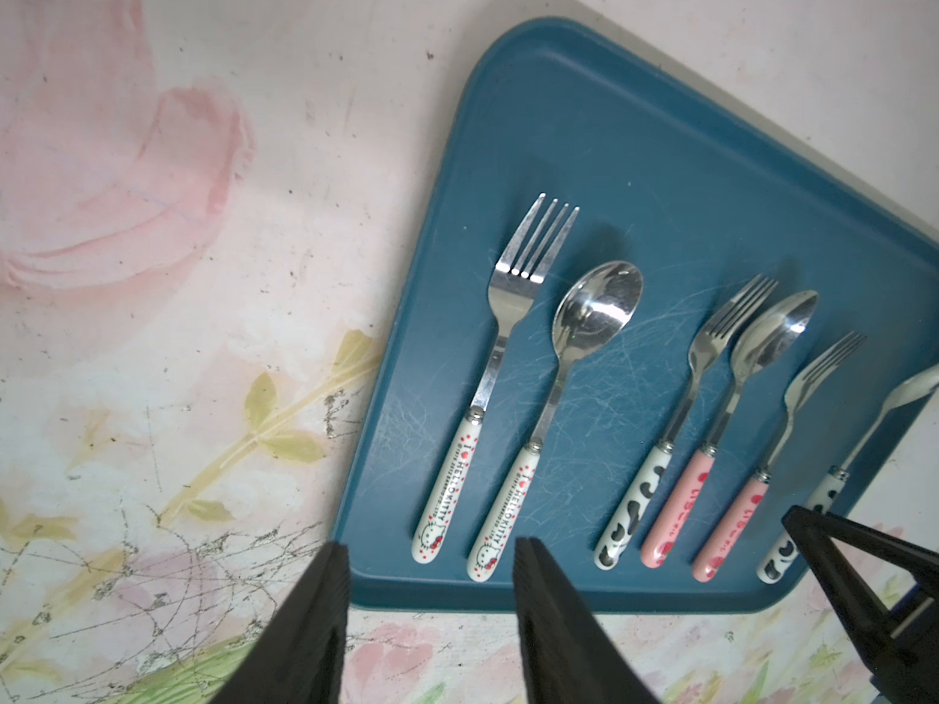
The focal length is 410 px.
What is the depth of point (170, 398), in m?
0.168
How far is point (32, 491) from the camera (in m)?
0.167
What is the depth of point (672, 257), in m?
0.198
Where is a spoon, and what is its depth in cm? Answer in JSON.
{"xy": [597, 306], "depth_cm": 17.8}
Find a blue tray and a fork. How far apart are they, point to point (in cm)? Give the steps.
Blue tray: pixel (701, 201), depth: about 19.1 cm
Fork: pixel (801, 386), depth: about 25.2 cm
Difference across the image: about 13.6 cm
Depth difference = 25.2 - 19.1 = 6.1 cm
Straight-line distance = sqrt(difference across the image^2 + depth difference^2) = sqrt(13.6^2 + 6.1^2) = 14.9 cm
